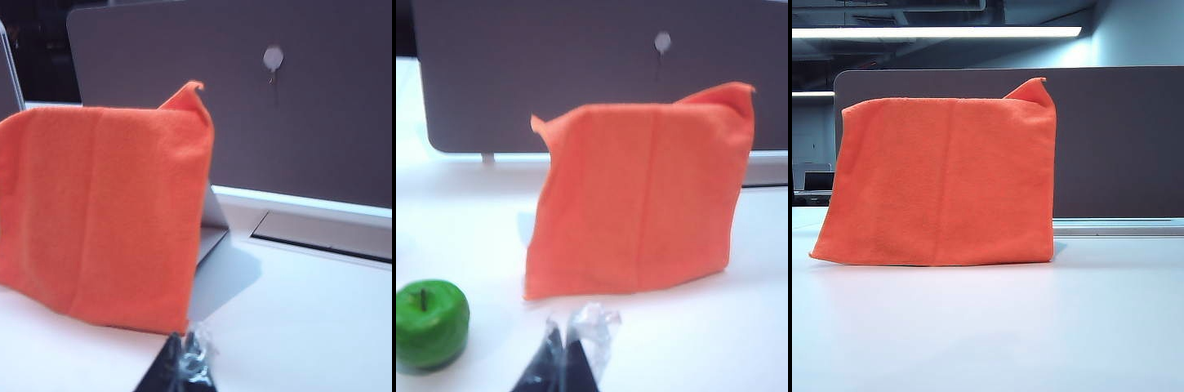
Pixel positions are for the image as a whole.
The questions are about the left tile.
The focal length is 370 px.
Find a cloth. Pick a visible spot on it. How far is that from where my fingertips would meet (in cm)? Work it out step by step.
Where the fingertips would meet: at (184, 339), depth ≈ 9.6 cm
Cloth: at (100, 212), depth ≈ 42.4 cm
Forward = object depth − fingertip depth = 42.4 − 9.6 = 32.8 cm
Right of the fingertips ≈ -12.7 cm
Down from the fingertips ≈ -1.7 cm
Straight-line distance = √(forward² + right² + down²) = √(32.8² + (-12.7)² + (-1.7)²) = 35.2 cm
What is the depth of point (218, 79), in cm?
63.4
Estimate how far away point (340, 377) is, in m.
0.344
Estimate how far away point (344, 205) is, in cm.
63.5
